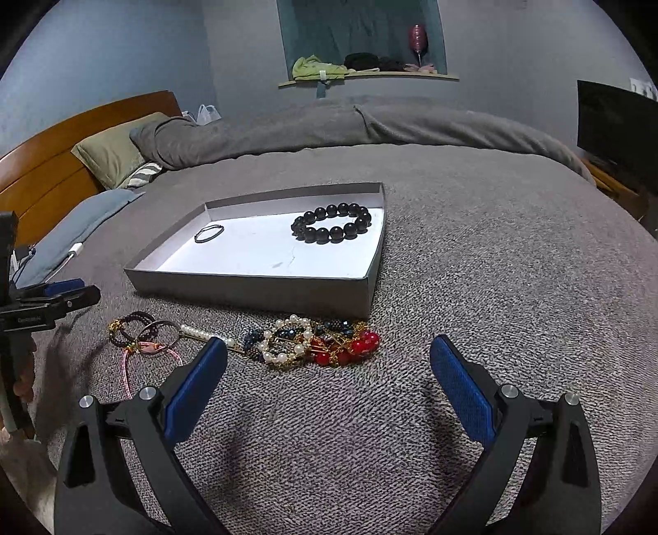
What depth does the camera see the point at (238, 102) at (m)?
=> The point at (238, 102) sits about 1.988 metres away.
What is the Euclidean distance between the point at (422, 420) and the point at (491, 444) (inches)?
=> About 2.8 inches.
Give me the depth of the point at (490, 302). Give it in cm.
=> It's roughly 16.1 centimetres from the lens.
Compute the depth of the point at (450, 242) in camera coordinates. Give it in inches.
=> Somewhere near 9.2 inches.
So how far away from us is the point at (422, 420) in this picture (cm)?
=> I'd estimate 10.8 centimetres.
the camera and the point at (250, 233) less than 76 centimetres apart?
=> Yes.
